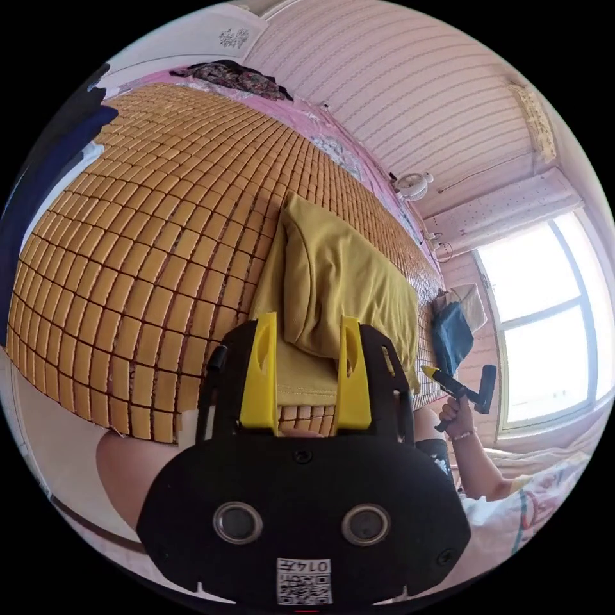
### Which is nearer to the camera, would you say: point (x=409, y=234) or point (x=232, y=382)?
point (x=232, y=382)

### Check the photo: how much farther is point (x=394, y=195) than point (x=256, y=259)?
around 68.3cm

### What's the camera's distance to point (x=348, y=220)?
around 39.6cm

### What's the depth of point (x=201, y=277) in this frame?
around 16.3cm

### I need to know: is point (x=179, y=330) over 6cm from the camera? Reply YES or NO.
YES

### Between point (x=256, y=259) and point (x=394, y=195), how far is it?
around 110.8cm

